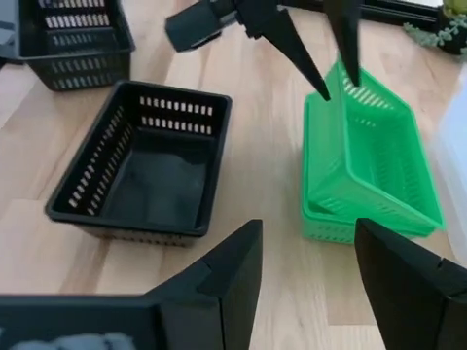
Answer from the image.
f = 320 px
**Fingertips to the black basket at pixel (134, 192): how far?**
around 0.235 m

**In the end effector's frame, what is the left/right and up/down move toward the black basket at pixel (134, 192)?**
0.145 m left, 0.062 m down

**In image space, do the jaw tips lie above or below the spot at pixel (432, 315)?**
above

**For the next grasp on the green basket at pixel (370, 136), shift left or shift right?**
right

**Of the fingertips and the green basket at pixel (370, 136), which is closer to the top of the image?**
the green basket at pixel (370, 136)

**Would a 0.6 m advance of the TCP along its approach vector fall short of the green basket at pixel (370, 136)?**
nope

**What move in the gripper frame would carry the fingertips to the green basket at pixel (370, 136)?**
0.093 m right, 0.029 m down, 0.260 m forward

